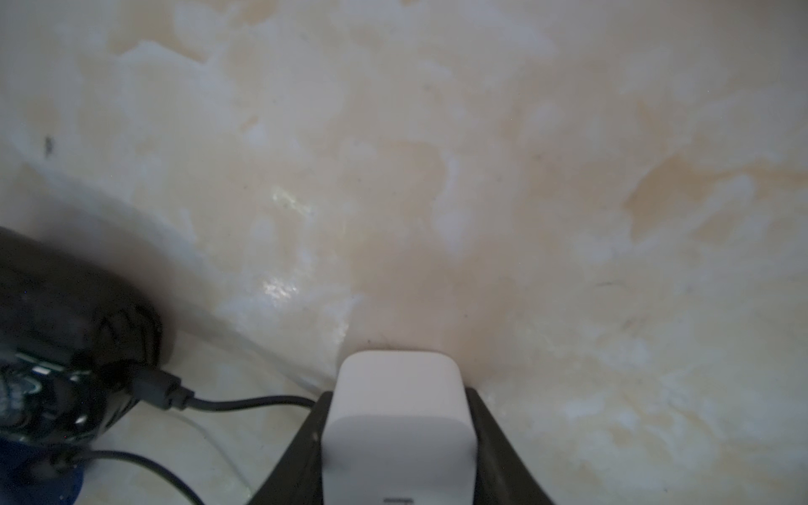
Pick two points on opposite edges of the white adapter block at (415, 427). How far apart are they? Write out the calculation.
Actual size ~ 3.6 cm
Edge pixels: (324, 427), (473, 427)
Size in pixels = 473 - 324 = 149 px
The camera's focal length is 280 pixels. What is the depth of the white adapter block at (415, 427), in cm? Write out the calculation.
Distance = focal length * actual size / size in pixels = 280 * 3.6 / 149 = 6.8 cm
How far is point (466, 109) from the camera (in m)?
0.068
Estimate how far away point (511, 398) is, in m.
0.091
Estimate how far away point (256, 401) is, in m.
0.095
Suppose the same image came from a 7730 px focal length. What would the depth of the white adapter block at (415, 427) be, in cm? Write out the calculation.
Distance = focal length * actual size / size in pixels = 7730 * 3.6 / 149 = 186.8 cm
